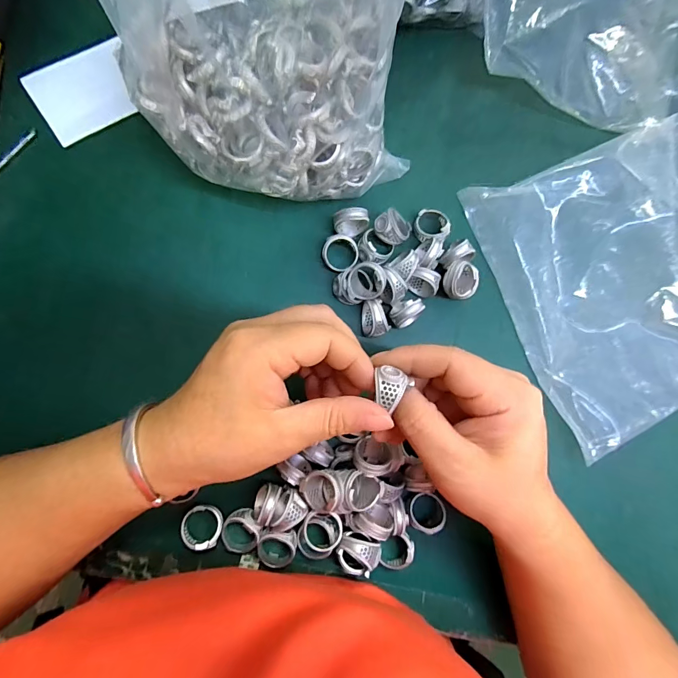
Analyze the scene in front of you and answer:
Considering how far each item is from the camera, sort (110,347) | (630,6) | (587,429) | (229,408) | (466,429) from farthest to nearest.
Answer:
(630,6) > (587,429) > (110,347) > (466,429) > (229,408)

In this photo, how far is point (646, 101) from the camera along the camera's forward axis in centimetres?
30.2

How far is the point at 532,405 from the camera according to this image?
7.26 inches

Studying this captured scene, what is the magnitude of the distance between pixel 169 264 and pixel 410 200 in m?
0.18

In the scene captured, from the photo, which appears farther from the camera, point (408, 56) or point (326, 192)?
point (408, 56)

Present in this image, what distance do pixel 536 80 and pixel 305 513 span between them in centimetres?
34.1

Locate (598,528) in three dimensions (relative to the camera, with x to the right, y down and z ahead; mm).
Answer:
(189, 138, 283)

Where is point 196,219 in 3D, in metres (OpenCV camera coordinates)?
(-0.097, -0.081, 0.265)

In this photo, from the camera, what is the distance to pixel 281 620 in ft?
0.60

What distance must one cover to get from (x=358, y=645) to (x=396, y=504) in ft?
0.26

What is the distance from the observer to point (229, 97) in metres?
0.20

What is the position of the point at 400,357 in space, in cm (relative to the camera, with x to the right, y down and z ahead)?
(3.2, 1.0, 20.1)

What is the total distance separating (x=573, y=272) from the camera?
0.29 metres

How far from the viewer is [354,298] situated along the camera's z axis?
258mm

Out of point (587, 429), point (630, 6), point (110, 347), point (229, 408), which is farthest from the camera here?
point (630, 6)

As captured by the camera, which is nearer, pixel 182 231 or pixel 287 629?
pixel 287 629

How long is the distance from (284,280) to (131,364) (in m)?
0.11

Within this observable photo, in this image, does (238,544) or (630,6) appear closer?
(238,544)

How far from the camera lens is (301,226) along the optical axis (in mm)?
272

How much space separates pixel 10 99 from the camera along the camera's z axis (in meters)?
0.25

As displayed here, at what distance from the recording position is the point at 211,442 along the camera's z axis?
0.561 feet

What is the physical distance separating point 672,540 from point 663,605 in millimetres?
47

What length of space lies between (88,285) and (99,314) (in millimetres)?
20
